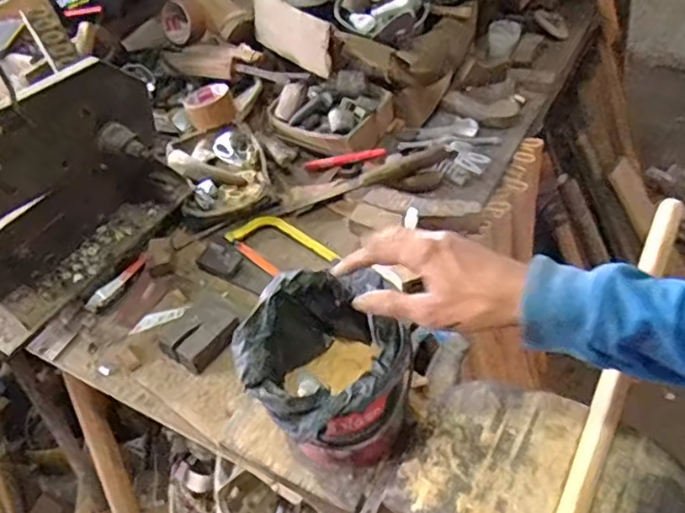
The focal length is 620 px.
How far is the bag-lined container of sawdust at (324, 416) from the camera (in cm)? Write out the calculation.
Endpoints: (323, 269), (323, 463)
True size ≈ 16.6 cm
Size in the image = 463 − 269 = 194 px
Depth = focal length × true size / size in the image = 620 × 16.6 / 194 = 53.1 cm
